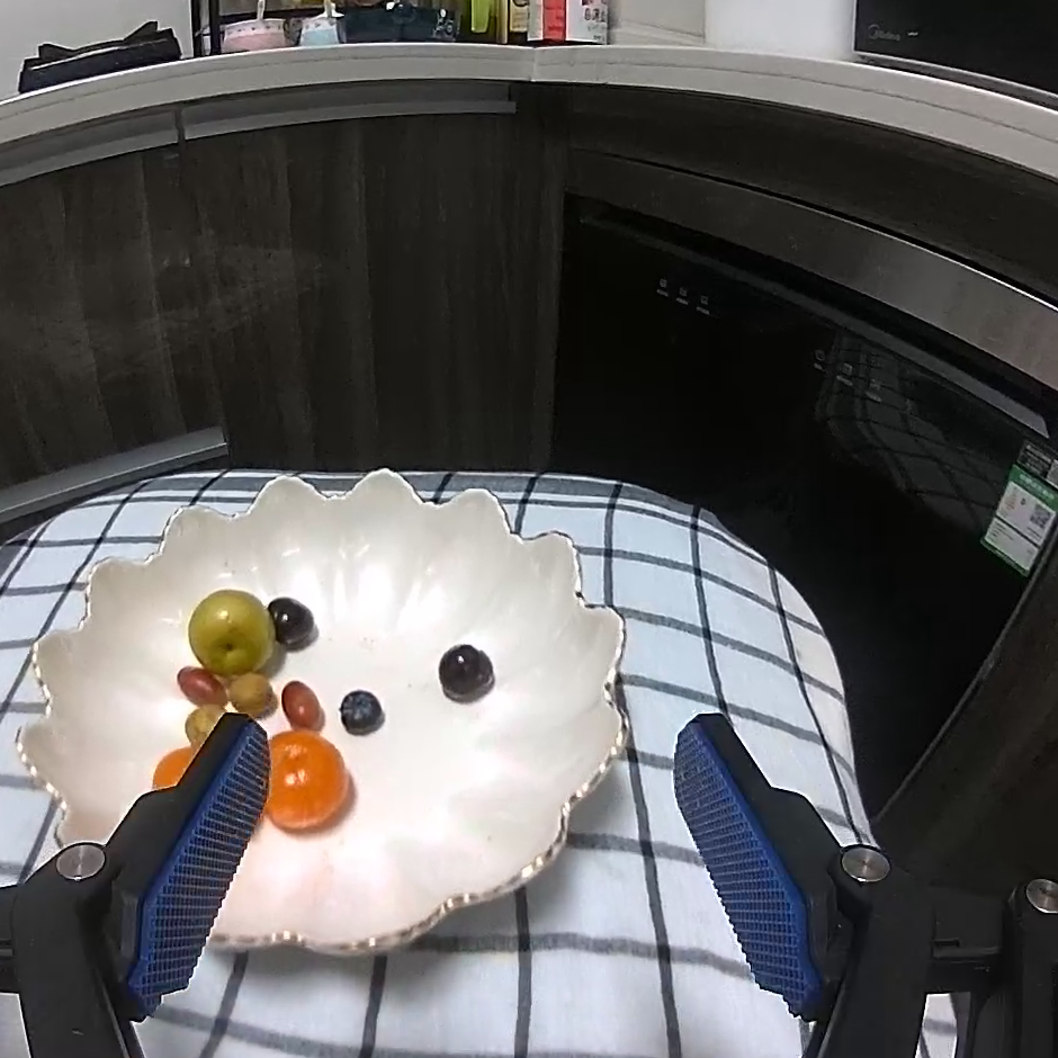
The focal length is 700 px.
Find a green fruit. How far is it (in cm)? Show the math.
Location: (233, 629)
Endpoints: (219, 591), (242, 672)
Apparent size = √((242 - 219)² + (672 - 591)²) = 84 px
Real size ≈ 4.5 cm
Depth = focal length × real size / apparent size = 700 × 4.5 / 84 = 37.5 cm
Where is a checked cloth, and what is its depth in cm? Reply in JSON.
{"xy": [576, 1050], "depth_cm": 21.3}
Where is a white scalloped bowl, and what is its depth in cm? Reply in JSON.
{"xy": [464, 791], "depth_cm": 31.3}
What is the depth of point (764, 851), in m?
0.078
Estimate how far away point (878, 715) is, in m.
0.528
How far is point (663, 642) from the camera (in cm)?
39.3
